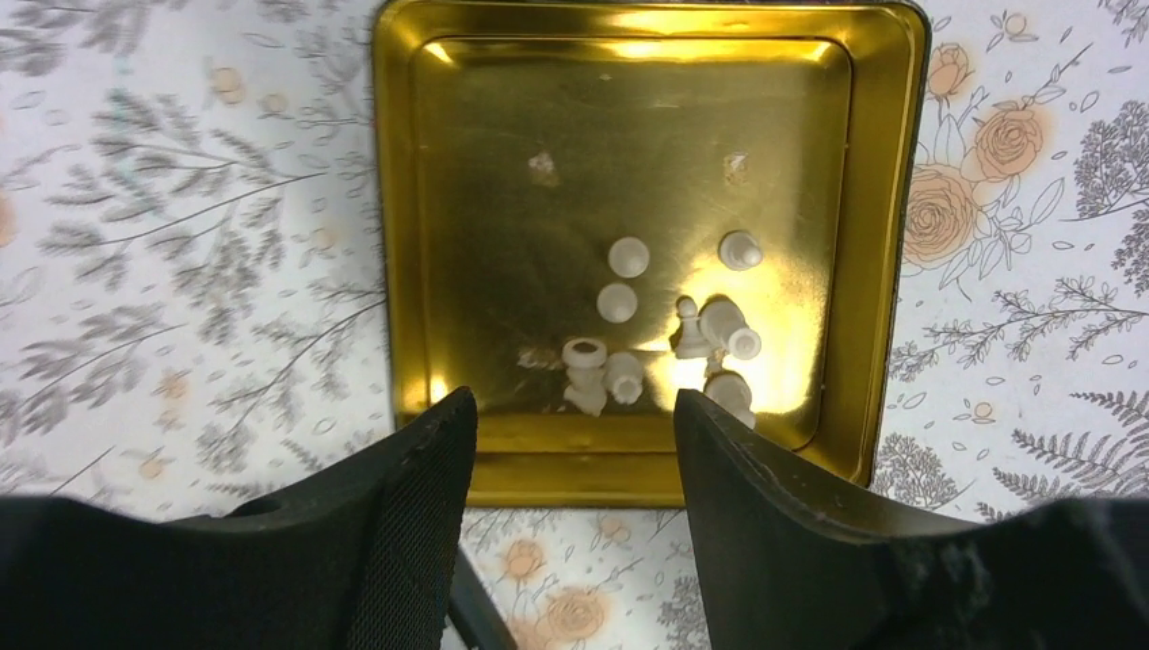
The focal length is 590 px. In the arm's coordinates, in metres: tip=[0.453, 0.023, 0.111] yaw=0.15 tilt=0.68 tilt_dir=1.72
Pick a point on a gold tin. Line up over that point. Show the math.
Gold tin: at (672, 125)
Going straight down, the gripper lands at: (579, 331)
Offset right in the image ≈ 0.037 m
Offset up in the image ≈ 0.082 m
Image right, in the arm's axes = (cos(yaw), sin(yaw)) = (cos(0.15), sin(0.15)) = (0.989, 0.149)
Image up, in the arm's axes = (-sin(yaw), cos(yaw)) = (-0.149, 0.989)
Move = offset right · image right + offset up · image up = 0.037 · (0.989, 0.149) + 0.082 · (-0.149, 0.989) = (0.024, 0.087) m
New position = tip + move = (0.453, 0.023) + (0.024, 0.087) = (0.477, 0.110) m
Length of the move = √(0.024² + 0.087²) = 0.090 m
Lined up already (within 0.02 m)? 0.090 ≥ 0.02, so no
